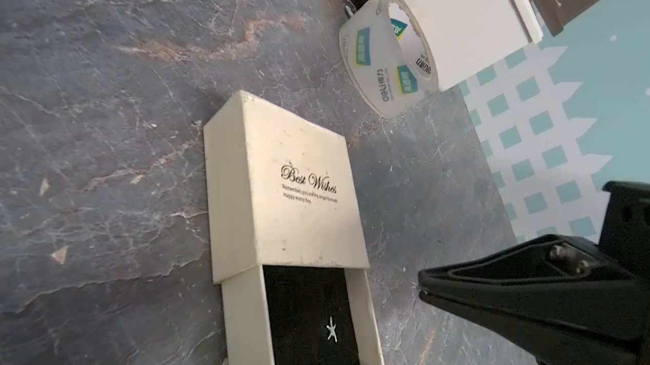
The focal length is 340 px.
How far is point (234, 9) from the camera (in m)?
0.231
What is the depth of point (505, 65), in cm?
61.6
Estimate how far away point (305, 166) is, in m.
0.177
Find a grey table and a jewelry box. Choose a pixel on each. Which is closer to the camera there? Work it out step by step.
Grey table: at (25, 201), depth ≈ 11.9 cm
Jewelry box: at (285, 189), depth ≈ 16.1 cm
Compare the depths: 11.9 < 16.1
Closer: grey table
